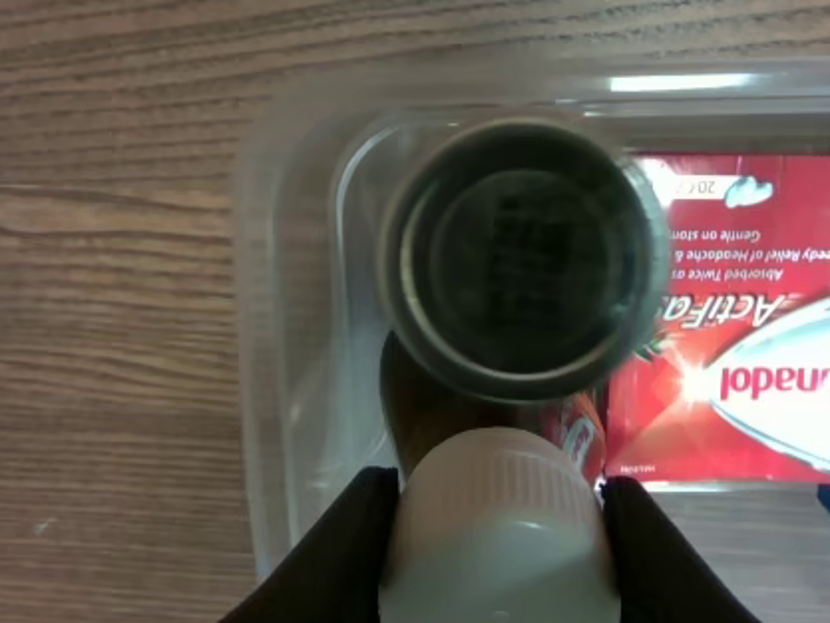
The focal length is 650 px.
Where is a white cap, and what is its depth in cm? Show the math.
Position in the image: (500, 564)
Edges: (395, 530), (602, 530)
Span in pixels = 602 − 395 = 207 px
Real span ≈ 2.6 cm
Depth = focal length × real span ÷ span in pixels = 650 × 2.6 ÷ 207 = 8.2 cm
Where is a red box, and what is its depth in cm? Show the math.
Position in the image: (739, 397)
Edges: (731, 481), (759, 156)
Span in pixels = √((759 − 731)² + (481 − 156)²) = 326 px
Real span ≈ 8.7 cm
Depth = focal length × real span ÷ span in pixels = 650 × 8.7 ÷ 326 = 17.3 cm
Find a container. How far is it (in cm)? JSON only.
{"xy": [359, 118], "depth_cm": 19.5}
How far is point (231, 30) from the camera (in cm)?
19.1
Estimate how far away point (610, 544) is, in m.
0.08
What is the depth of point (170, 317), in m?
0.21
